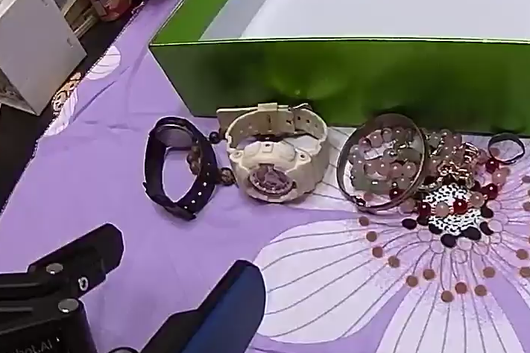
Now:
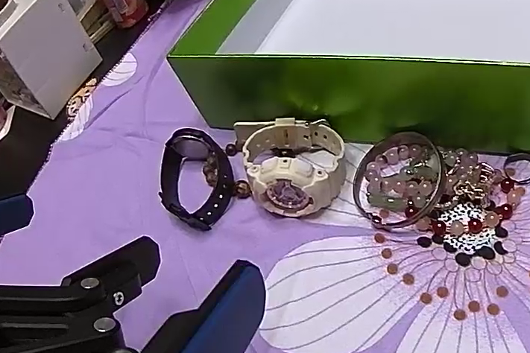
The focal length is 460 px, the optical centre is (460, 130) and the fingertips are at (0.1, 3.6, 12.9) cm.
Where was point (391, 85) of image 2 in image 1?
[375, 66]
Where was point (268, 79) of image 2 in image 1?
[251, 64]
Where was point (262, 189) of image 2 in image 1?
[246, 174]
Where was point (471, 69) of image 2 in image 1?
[455, 48]
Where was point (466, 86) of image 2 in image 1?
[450, 65]
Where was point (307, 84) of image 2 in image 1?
[290, 68]
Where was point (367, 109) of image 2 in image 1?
[351, 92]
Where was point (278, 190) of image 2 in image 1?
[261, 175]
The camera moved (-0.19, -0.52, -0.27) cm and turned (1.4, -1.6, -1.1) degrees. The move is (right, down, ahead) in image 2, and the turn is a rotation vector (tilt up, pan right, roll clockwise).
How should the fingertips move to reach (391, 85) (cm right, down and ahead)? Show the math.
Match in image 1: (375, 66)
Lens distortion: small
Corrected for the turn = (375, 66) rotated by (-1.4, 1.6, 1.1) degrees = (390, 76)
Parallax in y = 76 - 85 = -9 px, too small to triangulate
Depth by eye ≈ 25.1 cm
Right of the camera = (x - centre x) × depth / focal length = (391 - 460) × 25.1 / 460 = -3.8 cm
Down from the camera = (y - centre y) × depth / focal length = (85 - 130) × 25.1 / 460 = -2.5 cm
From the fingertips = (right, down, depth) - fingertips = (-3.8, -2.5, 25.1) - (0.1, 3.6, 12.9) = (-3.9, -6.1, 12.2) cm
Between the fingers? no
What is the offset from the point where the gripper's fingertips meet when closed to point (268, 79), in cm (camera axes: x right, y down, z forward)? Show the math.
Match in image 1: (251, 64)
Lens distortion: too large to triangulate
Depth by eye ≈ 26.4 cm
Right of the camera ≈ -11.7 cm
Down from the camera ≈ -3.1 cm
From the fingertips = (right, down, depth) - fingertips = (-11.7, -3.1, 26.4) - (0.1, 3.6, 12.9) = (-11.8, -6.7, 13.5) cm
Between the fingers? no
